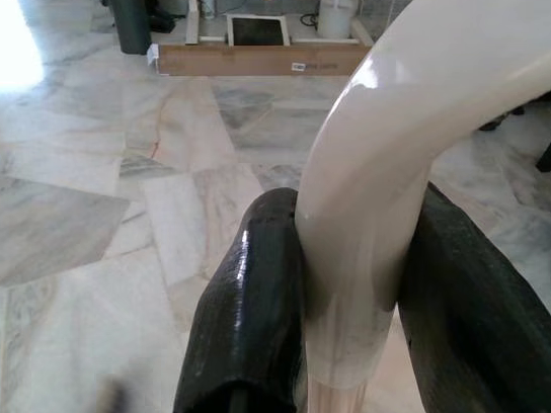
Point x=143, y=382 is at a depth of 28 in.
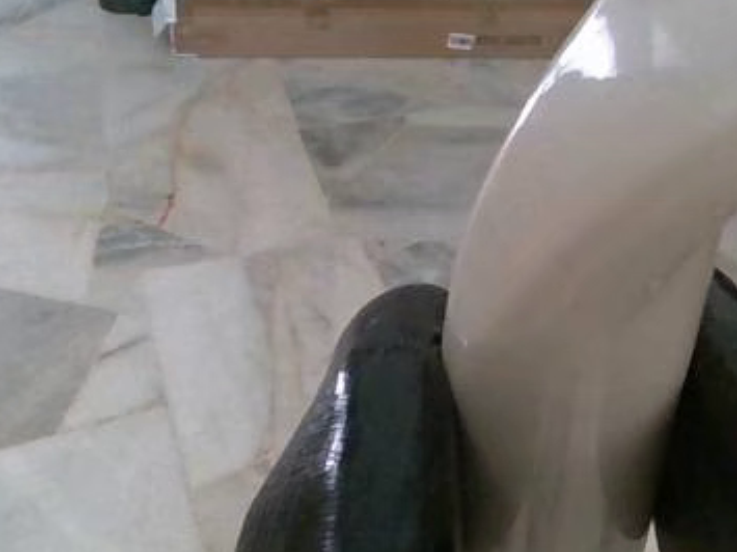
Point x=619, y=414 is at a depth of 3 in.
